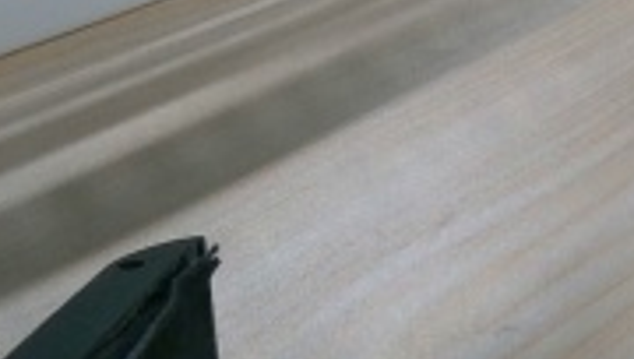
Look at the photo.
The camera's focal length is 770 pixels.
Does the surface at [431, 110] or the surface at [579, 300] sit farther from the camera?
The surface at [431, 110]

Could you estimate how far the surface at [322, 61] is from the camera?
About 16 cm

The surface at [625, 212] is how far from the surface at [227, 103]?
About 8 cm

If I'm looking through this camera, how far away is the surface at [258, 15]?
About 16 cm

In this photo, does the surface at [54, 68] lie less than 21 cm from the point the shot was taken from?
Yep

